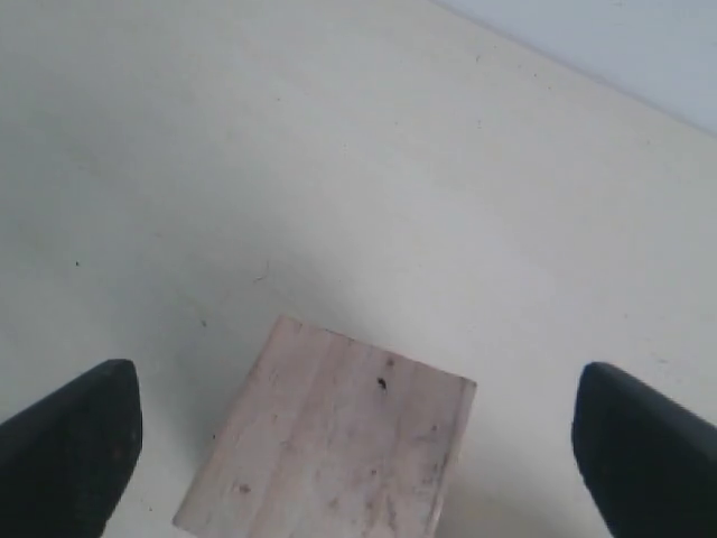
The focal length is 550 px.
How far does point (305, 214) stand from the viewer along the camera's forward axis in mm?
250

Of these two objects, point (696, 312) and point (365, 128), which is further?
point (365, 128)

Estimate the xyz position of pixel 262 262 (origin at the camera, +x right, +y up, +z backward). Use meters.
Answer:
(-0.041, -0.007, -0.238)

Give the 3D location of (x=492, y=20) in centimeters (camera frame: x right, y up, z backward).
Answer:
(7.6, 12.6, -31.1)

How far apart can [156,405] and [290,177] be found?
0.115m

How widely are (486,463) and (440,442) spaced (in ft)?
0.215

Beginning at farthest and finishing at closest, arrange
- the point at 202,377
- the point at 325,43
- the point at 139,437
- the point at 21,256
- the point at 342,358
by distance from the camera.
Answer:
the point at 325,43
the point at 21,256
the point at 202,377
the point at 342,358
the point at 139,437

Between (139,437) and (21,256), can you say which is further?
(21,256)

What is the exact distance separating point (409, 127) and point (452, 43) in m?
0.067

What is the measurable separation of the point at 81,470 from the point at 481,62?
10.53 inches

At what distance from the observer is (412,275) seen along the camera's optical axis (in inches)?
9.05

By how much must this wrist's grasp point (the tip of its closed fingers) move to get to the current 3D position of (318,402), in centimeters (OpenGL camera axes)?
(-0.9, -0.8, -2.2)

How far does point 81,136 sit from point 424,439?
0.240 meters

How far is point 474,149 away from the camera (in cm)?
26.4

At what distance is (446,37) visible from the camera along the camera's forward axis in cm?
30.8

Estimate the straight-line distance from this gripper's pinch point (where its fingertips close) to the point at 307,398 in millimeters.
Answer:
27

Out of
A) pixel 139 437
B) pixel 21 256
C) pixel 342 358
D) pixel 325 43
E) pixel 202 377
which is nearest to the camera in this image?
pixel 139 437

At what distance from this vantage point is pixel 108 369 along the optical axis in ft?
0.357

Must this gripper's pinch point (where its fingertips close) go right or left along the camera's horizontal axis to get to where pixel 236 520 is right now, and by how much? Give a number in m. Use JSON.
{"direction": "left", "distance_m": 0.027}

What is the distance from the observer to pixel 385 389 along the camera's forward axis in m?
0.143

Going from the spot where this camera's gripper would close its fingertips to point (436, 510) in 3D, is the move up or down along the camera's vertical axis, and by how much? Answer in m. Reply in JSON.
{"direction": "down", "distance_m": 0.029}

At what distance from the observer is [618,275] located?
22.4 centimetres

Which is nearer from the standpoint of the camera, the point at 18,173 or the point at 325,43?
the point at 18,173

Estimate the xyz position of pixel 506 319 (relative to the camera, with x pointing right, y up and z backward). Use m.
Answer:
(0.059, -0.029, -0.217)

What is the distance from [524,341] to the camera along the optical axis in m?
0.212

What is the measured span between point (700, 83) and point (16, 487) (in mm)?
288

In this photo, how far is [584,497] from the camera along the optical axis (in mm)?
183
